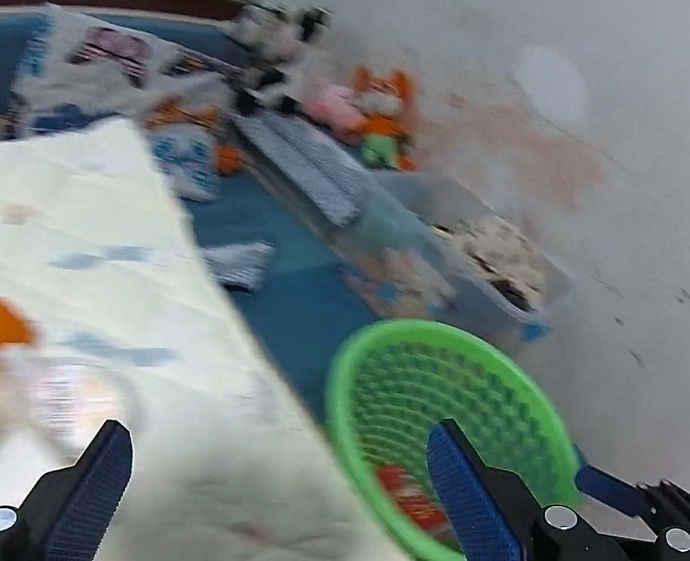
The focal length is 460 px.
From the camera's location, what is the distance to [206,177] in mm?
1103

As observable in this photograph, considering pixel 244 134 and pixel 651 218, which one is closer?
pixel 651 218

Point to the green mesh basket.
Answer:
(417, 329)

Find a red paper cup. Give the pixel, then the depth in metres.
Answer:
(410,493), 0.531 metres

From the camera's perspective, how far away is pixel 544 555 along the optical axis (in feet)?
0.224

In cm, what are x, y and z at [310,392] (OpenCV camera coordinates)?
(-5.5, 18.7, 75.6)

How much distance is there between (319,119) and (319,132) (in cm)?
5.9

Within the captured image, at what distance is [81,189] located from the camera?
1.379 feet

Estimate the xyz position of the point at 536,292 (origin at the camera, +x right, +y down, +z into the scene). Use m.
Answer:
(0.378, 0.020, 0.857)

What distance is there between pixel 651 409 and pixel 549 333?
0.302 meters

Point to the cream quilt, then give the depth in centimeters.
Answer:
(203, 508), 24.4 centimeters

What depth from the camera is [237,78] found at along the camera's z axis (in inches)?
48.64

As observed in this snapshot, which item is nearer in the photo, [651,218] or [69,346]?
[69,346]

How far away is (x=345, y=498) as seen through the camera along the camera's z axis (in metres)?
0.290

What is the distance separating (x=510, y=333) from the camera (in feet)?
2.583

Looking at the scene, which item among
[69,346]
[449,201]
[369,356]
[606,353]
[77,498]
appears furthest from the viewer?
[449,201]

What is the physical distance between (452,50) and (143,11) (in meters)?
0.972

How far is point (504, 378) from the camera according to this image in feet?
1.592

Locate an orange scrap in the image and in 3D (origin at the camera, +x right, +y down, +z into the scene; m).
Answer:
[0, 328], at (-0.210, 0.027, 0.226)

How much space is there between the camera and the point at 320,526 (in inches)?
10.51

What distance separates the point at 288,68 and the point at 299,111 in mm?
147
